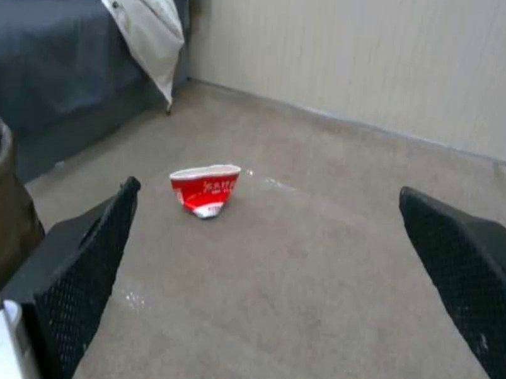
Give me a length estimate for the crushed red-and-white cup. I need it in centimeters.
=> 13.2
How much distance separates the camera from the crushed red-and-white cup, in centimeters?
=> 70.8
